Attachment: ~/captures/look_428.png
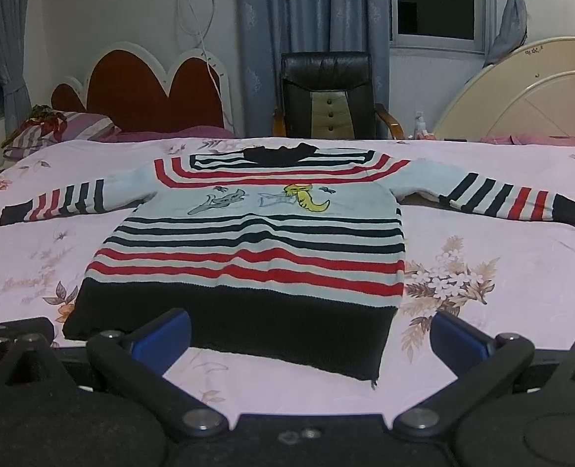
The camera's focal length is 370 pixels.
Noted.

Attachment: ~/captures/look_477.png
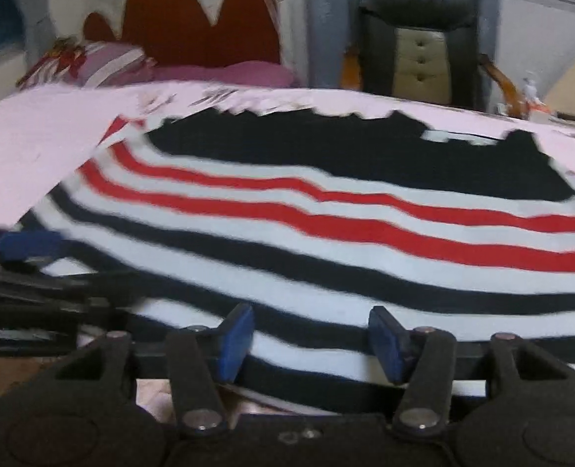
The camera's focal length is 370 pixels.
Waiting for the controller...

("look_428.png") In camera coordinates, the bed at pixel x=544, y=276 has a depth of 372 mm.
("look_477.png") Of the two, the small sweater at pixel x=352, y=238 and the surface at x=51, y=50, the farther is the surface at x=51, y=50.
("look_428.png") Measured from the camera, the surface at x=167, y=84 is 1963 mm away.
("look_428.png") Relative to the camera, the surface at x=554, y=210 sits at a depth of 480 mm.
